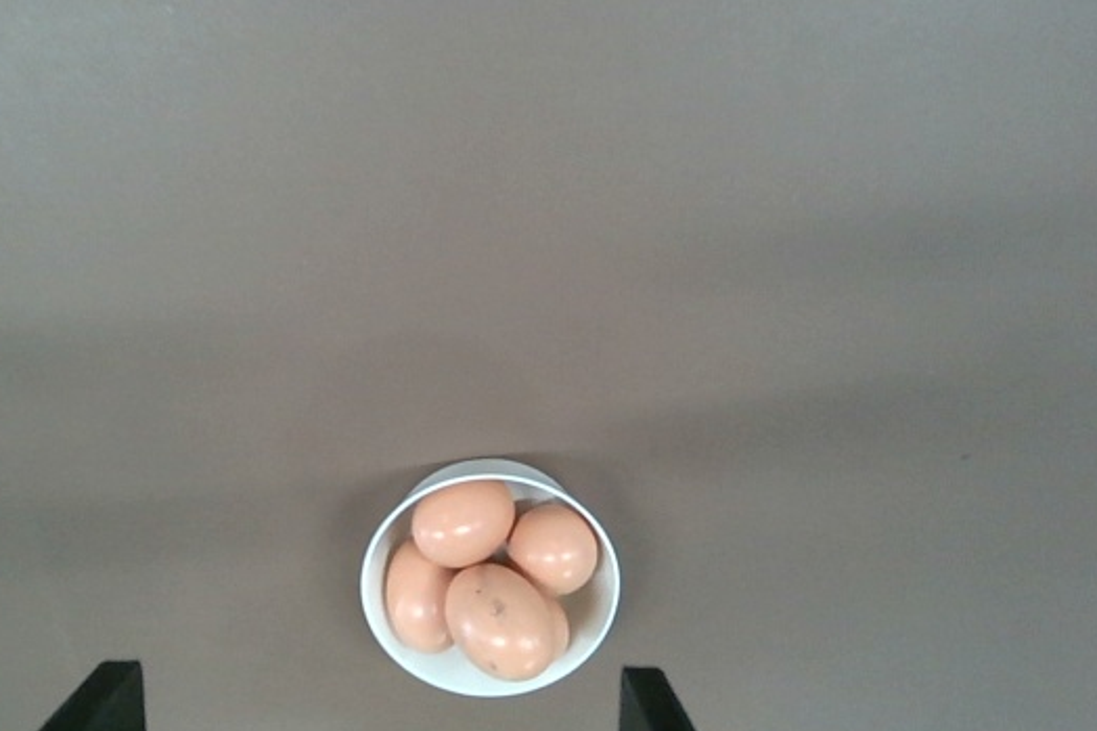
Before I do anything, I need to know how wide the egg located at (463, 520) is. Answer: Probably around 49 mm.
